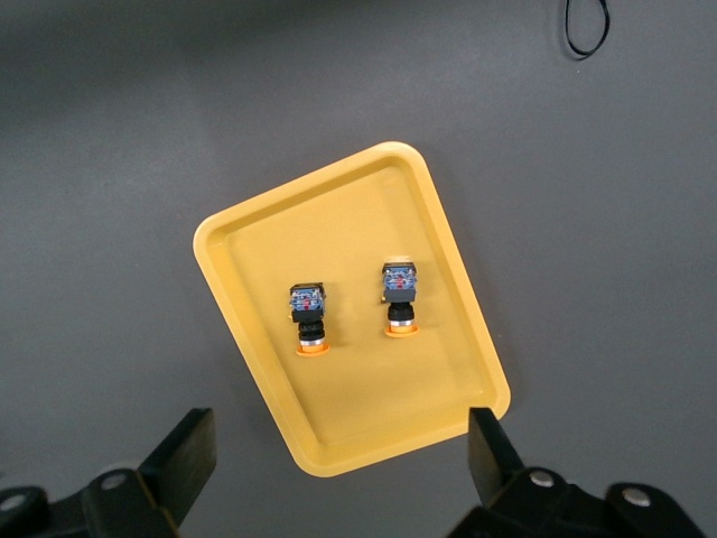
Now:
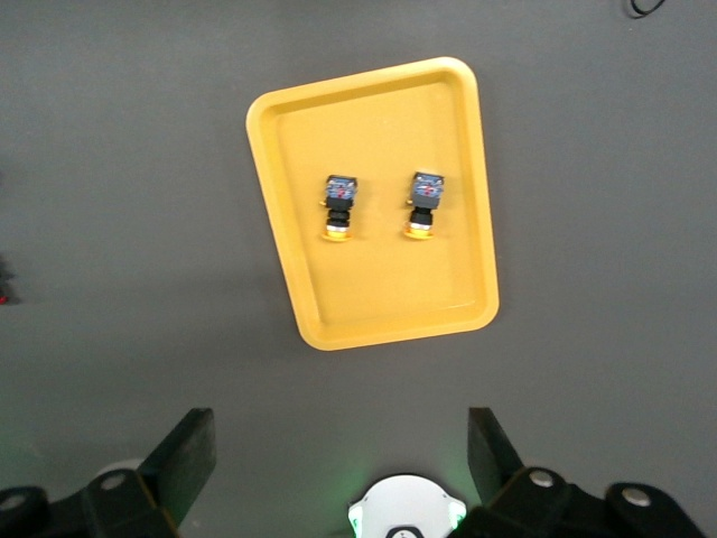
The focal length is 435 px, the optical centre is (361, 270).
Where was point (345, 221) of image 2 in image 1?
[319, 332]
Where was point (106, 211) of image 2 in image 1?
[73, 363]
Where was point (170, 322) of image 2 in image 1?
hidden
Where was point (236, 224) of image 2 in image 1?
[207, 353]
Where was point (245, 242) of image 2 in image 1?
[220, 370]
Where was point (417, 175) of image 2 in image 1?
[385, 268]
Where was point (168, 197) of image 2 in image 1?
[133, 338]
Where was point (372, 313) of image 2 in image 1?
[372, 423]
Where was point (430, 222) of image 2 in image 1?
[411, 316]
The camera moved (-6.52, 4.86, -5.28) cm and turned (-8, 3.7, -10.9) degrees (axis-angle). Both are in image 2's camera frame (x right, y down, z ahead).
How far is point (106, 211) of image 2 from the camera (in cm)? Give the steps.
Match in image 1: (73, 363)
Lens distortion: small
With the camera's turn undone = (73, 363) rotated by (8, -3.7, 10.9) degrees = (27, 244)
Shift in x = 27 - 106 = -79 px
Pixels from centre = 27 - 361 = -334 px
Depth = (focal length * move right - pixels from centre * move ahead) / shift = (435 * (-6.52) - (-334) * (-5.28)) / (-79) = (-2836.2 - 1763.52) / (-79) = -4599.72 / (-79) = 58.2 cm
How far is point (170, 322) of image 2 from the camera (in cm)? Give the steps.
Match in image 1: hidden, so can't triangulate
Depth ~ 62.4 cm
